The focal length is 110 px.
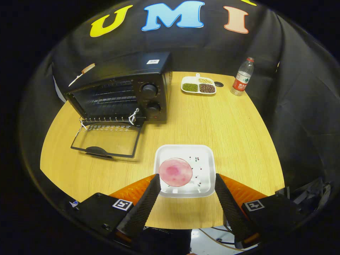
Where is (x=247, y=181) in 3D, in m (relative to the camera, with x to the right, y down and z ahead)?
(0.200, 0.170, 0.219)

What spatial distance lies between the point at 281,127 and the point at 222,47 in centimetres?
66.2

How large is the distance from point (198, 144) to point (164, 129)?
0.116m

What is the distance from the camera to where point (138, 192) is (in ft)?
0.306

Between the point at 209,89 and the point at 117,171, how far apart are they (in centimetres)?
51.6

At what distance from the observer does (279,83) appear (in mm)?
392

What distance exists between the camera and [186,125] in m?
0.365

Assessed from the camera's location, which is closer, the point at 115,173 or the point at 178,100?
the point at 115,173

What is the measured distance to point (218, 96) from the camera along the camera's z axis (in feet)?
1.553

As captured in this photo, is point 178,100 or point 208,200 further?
point 178,100

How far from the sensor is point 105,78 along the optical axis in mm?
229

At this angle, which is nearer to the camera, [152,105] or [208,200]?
[208,200]

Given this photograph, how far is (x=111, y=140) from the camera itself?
344mm

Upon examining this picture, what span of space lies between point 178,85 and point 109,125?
39.0cm

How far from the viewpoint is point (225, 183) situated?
0.100 m

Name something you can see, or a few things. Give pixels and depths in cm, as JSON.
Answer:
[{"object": "pink round slice", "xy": [175, 172], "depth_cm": 25.8}, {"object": "toaster oven", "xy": [121, 90], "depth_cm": 40.9}, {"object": "white tray", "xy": [206, 166], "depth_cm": 26.5}, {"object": "worktop", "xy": [209, 120], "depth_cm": 37.7}, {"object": "bean dish", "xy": [199, 85], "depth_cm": 49.9}]

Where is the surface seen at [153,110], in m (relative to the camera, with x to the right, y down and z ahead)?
(-0.047, -0.053, 0.315)

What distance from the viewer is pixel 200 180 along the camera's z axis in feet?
0.790
